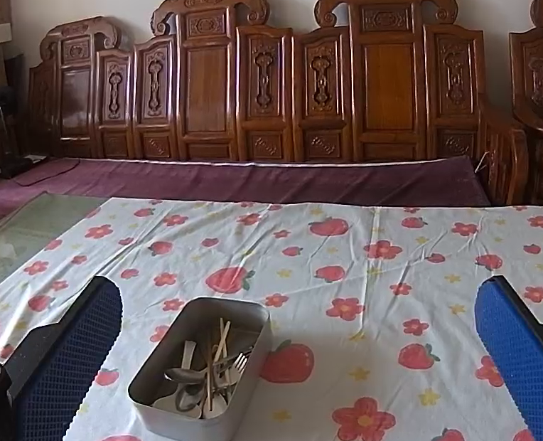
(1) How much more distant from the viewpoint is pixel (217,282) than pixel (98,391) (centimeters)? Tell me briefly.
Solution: Something like 22.3 cm.
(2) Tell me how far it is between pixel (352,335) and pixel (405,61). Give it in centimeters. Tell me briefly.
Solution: About 114.8 cm apart.
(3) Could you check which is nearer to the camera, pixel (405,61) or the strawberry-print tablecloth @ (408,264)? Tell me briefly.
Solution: The strawberry-print tablecloth @ (408,264).
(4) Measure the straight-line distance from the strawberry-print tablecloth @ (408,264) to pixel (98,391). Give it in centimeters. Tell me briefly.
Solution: Looks like 52.7 cm.
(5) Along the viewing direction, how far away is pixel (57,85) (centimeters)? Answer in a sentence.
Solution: It's about 190.3 cm away.
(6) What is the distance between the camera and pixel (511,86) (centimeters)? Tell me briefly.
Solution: 133.1 cm or so.
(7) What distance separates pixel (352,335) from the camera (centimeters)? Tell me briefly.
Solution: Somewhere near 58.9 cm.
